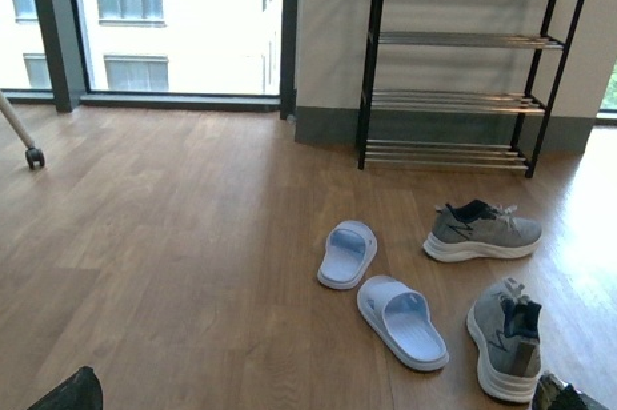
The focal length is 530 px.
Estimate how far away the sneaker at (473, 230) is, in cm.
114.3
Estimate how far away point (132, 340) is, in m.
0.90
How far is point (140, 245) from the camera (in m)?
1.17
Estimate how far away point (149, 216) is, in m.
1.29
